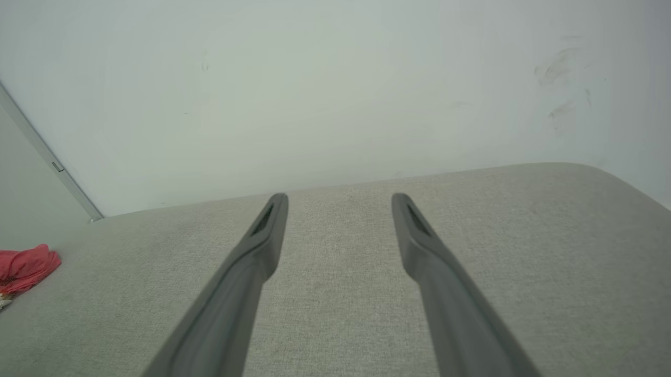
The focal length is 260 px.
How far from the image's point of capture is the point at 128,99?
658mm

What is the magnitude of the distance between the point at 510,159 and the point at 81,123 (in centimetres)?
116.0

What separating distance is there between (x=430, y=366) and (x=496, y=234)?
17.1cm

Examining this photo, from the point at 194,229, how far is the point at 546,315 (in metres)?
0.483

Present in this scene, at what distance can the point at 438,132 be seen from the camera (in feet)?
1.943

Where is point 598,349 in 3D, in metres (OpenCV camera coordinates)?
(0.201, 0.123, 0.185)

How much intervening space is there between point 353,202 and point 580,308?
285mm

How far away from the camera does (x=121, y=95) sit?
655 millimetres

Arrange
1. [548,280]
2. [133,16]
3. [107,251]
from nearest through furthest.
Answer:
[548,280] → [107,251] → [133,16]

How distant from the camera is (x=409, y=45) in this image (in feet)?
1.682

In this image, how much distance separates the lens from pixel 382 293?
0.260 metres

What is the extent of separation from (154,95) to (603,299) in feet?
2.880

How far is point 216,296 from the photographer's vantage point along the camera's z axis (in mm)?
64

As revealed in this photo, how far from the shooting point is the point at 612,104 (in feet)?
1.660

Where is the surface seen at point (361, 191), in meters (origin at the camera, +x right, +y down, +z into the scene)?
(0.045, 0.004, 0.451)

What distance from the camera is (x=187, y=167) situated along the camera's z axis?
0.749 meters

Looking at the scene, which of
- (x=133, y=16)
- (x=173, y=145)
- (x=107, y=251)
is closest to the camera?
(x=107, y=251)

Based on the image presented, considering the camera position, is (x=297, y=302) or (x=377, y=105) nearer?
(x=297, y=302)

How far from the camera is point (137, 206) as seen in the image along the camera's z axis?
869 mm

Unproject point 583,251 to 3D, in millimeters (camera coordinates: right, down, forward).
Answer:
(254, 65, 256)

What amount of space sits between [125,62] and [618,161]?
118.8cm

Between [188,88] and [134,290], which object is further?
[188,88]

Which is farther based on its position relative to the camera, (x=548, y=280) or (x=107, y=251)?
(x=107, y=251)
